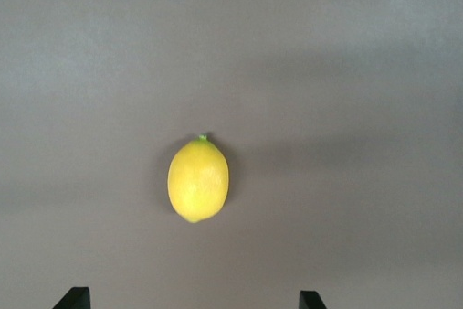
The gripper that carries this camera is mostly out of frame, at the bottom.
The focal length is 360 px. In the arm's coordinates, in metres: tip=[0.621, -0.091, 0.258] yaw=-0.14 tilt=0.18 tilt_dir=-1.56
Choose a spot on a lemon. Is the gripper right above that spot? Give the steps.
Lemon: at (199, 169)
Where the gripper would land: (201, 187)
Offset right in the picture ≈ -0.001 m
Offset up in the picture ≈ 0.018 m
Picture right, in the arm's axes = (cos(yaw), sin(yaw)) = (cos(-0.14), sin(-0.14)) = (0.990, -0.140)
Picture up, in the arm's axes = (-sin(yaw), cos(yaw)) = (0.140, 0.990)
Move = offset right × picture right + offset up × picture up = -0.001 × (0.990, -0.140) + 0.018 × (0.140, 0.990) = (0.002, 0.018) m
Goal = tip + move = (0.621, -0.091) + (0.002, 0.018) = (0.623, -0.073) m
Distance to move = √(0.002² + 0.018²) = 0.018 m
Lined up (within 0.02 m)? 0.018 < 0.02, so yes
